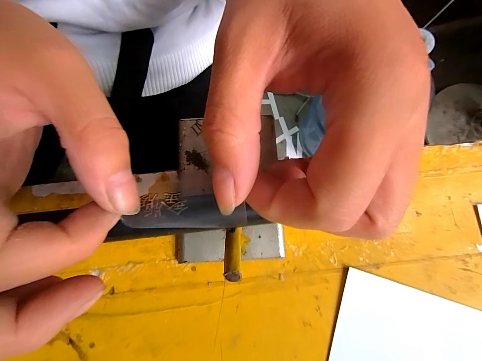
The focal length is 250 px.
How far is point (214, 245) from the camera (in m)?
0.132
